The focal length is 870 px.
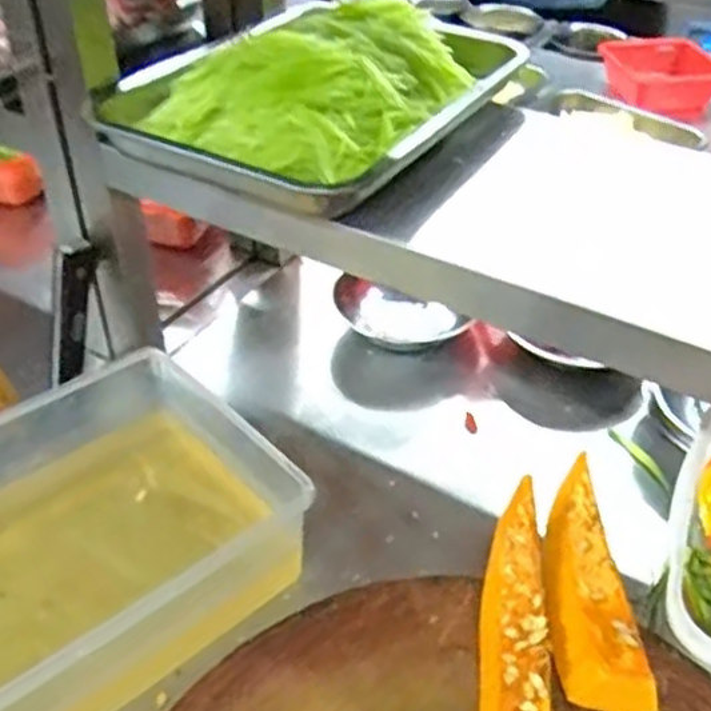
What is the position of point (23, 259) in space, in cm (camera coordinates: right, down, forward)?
(-40.3, -11.7, 107.4)

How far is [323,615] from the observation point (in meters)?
0.572

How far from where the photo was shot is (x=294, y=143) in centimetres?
65.7

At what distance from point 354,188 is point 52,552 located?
37.1 cm

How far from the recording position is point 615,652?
0.501 m

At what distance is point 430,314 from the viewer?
989 millimetres

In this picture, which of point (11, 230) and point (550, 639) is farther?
point (11, 230)

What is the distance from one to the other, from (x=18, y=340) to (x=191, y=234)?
9.35 inches

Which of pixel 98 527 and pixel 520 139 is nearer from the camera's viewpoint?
pixel 98 527

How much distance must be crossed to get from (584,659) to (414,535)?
258mm

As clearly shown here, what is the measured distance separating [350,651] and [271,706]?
0.193ft

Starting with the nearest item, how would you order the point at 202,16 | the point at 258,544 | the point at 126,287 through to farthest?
the point at 258,544 → the point at 126,287 → the point at 202,16

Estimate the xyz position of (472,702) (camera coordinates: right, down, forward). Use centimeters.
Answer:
(7.0, 20.7, 52.2)

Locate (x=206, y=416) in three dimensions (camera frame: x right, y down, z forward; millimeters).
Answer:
(-136, 56, 801)

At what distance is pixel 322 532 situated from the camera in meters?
0.785

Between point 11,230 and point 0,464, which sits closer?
point 0,464

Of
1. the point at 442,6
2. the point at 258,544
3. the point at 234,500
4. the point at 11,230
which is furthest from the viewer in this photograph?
the point at 442,6

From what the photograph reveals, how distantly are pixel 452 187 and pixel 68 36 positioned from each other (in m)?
0.342

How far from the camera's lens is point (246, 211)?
730 mm

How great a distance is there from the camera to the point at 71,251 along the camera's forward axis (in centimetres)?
80.0

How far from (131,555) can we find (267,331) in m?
0.388

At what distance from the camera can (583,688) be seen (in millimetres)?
502

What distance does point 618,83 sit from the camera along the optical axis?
1.557 meters
